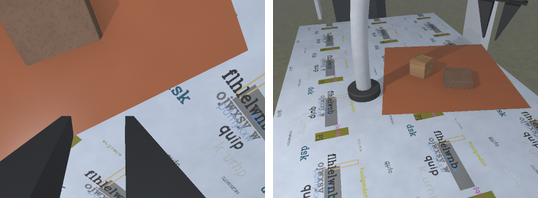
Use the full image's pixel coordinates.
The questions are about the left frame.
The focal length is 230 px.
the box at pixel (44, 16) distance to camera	206 millimetres
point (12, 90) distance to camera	266 millimetres
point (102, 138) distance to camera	298 millimetres
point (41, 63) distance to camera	251 millimetres
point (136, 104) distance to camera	274 millimetres
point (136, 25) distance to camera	232 millimetres
